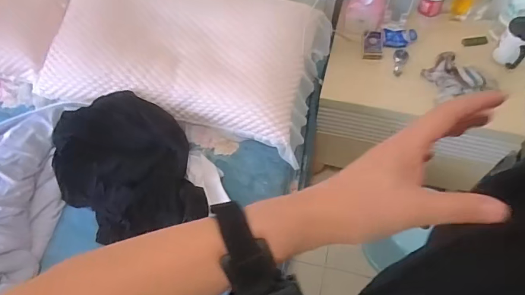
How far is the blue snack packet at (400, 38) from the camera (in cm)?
119.5
